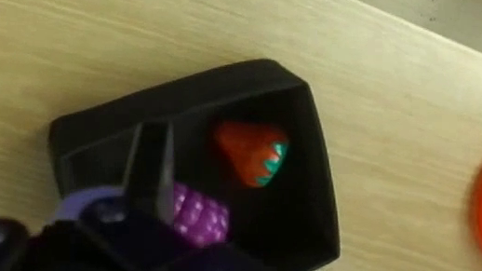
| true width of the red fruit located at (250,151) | 44 millimetres |
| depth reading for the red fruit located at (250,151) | 455 millimetres |
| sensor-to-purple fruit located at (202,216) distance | 458 millimetres |
